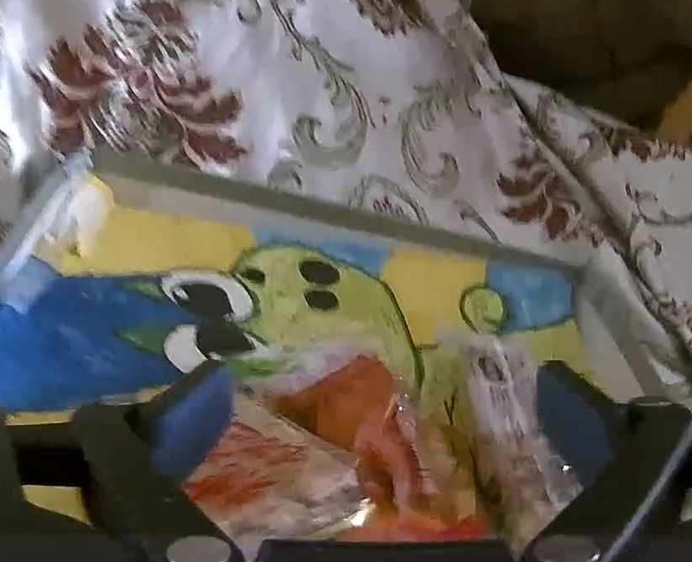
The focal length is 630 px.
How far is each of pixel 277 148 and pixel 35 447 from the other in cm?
37.6

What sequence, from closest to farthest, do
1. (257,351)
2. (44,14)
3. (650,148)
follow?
(257,351) → (44,14) → (650,148)

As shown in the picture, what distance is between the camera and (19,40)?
34.6 cm

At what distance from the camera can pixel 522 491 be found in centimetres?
24.0

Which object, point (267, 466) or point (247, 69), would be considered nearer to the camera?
point (267, 466)

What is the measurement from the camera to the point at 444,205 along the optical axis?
488mm

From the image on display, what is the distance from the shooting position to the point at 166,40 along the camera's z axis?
1.379 feet

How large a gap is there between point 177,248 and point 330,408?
14.8 centimetres

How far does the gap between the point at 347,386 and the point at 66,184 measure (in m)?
0.196

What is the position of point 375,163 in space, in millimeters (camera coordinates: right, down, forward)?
(22, -89, 472)

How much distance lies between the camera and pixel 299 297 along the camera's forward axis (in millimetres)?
353

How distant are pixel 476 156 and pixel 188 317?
321 mm

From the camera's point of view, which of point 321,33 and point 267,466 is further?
point 321,33

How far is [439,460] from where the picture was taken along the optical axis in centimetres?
23.6

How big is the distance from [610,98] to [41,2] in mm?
585

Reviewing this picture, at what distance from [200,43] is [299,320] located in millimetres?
235

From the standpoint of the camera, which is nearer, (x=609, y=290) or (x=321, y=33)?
(x=609, y=290)

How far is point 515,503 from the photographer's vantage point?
23.6cm

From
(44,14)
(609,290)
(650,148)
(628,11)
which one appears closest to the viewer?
(44,14)

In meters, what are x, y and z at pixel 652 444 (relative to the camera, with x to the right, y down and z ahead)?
(0.044, 0.025, 0.082)

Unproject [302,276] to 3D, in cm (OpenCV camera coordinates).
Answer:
(-2.5, -0.3, 36.7)

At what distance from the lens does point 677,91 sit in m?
0.598

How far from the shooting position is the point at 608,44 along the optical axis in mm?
620
